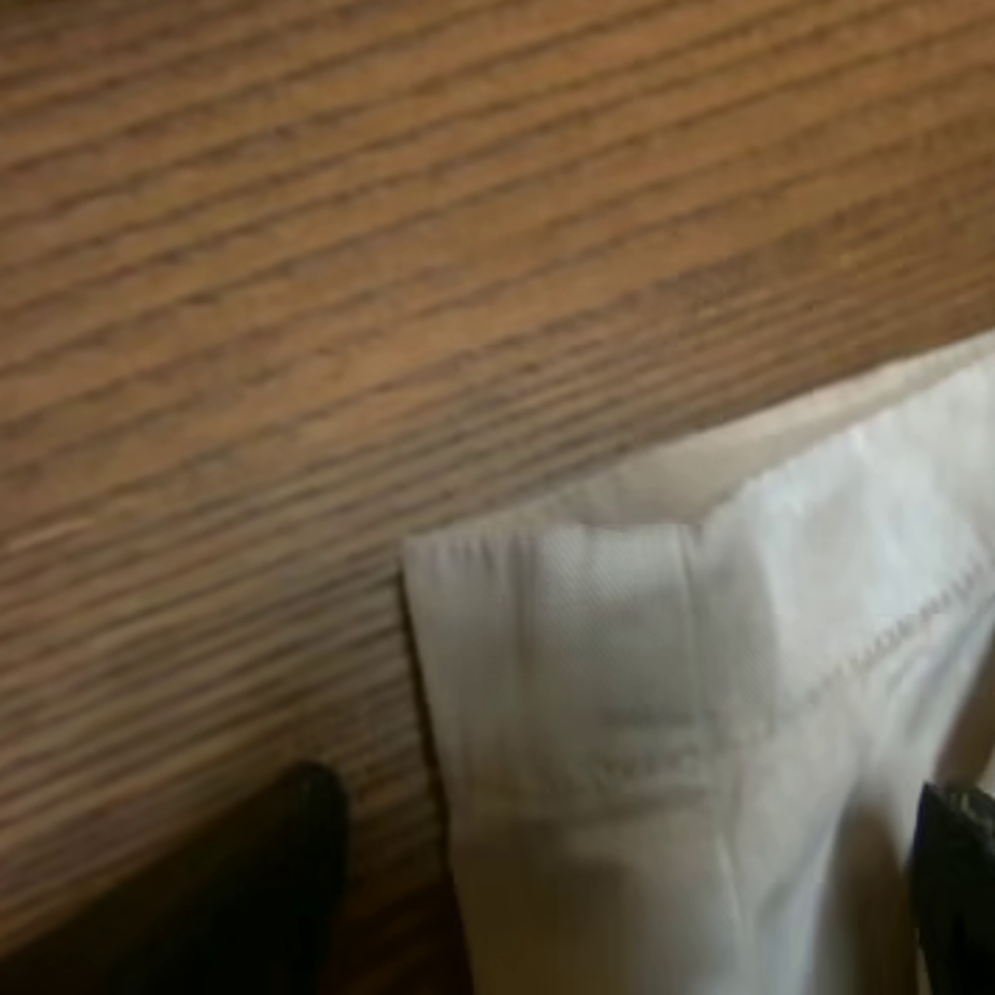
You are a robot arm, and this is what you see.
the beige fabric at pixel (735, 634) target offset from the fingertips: 0.01m right, 0.00m up, 0.03m forward
